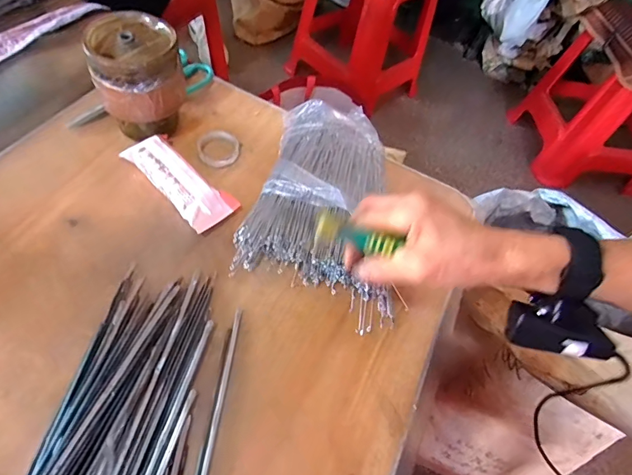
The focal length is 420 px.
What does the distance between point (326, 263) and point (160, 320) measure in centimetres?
15.5

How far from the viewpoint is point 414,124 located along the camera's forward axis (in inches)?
59.05

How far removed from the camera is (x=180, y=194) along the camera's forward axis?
40.8 centimetres

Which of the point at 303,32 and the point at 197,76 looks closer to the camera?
the point at 197,76

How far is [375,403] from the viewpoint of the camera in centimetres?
35.0

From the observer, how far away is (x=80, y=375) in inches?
12.43

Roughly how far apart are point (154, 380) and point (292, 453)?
119 mm

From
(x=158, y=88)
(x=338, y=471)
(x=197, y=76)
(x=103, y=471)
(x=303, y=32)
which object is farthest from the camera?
(x=303, y=32)

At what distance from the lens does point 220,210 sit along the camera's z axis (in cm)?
41.6

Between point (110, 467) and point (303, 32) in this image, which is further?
point (303, 32)

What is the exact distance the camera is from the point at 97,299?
14.44 inches

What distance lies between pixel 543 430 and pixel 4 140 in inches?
32.73

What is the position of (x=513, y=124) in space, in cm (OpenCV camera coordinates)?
(77.9, -44.6, 159.9)

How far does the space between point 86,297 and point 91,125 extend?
20.4 centimetres

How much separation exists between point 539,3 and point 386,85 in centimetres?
60.9

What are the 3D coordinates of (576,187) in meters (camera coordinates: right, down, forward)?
(0.999, -0.193, 1.562)

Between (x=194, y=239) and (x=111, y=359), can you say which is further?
(x=194, y=239)

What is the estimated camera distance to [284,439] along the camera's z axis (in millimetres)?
325

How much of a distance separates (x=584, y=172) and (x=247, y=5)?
1436 mm

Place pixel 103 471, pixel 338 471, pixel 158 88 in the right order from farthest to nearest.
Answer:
pixel 158 88 → pixel 338 471 → pixel 103 471

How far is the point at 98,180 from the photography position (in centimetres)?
42.2

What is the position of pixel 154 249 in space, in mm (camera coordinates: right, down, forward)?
(-151, 10, 395)

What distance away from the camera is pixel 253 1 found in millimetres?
1572
